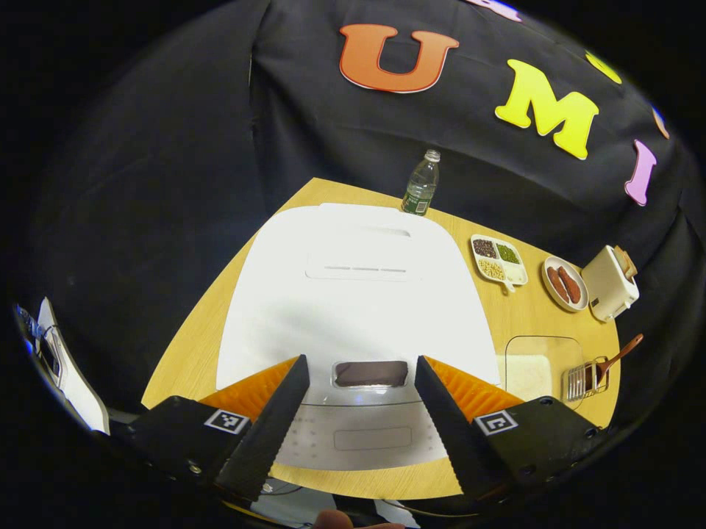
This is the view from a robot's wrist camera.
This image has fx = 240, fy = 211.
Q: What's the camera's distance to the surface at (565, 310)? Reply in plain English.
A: Estimated at 381 mm.
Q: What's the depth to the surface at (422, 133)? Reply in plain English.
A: About 504 mm from the camera.
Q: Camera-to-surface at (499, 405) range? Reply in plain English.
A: Its depth is about 75 mm.
